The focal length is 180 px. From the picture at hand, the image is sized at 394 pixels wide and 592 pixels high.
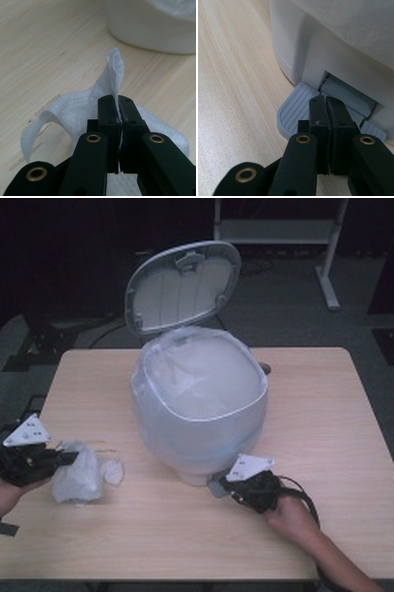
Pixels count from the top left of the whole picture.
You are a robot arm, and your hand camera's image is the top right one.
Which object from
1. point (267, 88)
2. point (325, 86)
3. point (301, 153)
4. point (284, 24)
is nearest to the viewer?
point (301, 153)

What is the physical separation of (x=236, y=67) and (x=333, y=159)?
10.2 cm

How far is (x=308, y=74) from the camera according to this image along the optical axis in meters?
0.115

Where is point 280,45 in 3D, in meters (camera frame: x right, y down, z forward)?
(-0.009, -0.032, 0.108)

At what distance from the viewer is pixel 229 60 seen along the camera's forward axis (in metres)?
0.141

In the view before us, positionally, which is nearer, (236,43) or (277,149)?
(277,149)

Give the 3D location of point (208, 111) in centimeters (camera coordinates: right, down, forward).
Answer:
(-5.7, 0.9, 11.9)

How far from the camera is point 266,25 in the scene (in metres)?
0.165

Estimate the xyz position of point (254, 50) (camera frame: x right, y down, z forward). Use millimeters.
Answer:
(-34, -40, 149)

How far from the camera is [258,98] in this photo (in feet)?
0.421

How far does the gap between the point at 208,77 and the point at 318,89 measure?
0.262 feet

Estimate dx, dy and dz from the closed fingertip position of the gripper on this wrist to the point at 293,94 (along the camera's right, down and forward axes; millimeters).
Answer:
(-17, -9, 7)

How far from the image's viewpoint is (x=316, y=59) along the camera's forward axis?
0.101m

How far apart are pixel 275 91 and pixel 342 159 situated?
0.075 metres

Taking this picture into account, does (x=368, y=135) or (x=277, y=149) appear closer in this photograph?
(x=368, y=135)

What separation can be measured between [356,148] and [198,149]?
0.091 m

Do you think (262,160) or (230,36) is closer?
(262,160)

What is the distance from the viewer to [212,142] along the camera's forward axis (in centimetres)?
11.0

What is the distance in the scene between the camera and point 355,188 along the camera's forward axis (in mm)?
66

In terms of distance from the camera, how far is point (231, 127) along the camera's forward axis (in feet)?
0.380

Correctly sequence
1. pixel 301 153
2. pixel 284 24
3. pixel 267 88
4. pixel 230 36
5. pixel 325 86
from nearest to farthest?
1. pixel 301 153
2. pixel 284 24
3. pixel 325 86
4. pixel 267 88
5. pixel 230 36

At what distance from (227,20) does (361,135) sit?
0.153 m

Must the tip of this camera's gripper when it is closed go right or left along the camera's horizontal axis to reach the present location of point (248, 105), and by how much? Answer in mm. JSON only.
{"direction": "left", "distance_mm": 48}

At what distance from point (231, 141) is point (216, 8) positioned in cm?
12.9

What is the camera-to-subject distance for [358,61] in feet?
0.277

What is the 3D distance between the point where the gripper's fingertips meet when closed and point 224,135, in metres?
0.062

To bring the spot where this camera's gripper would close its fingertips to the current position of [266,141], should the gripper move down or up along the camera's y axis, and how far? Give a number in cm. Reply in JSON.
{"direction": "down", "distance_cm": 2.1}
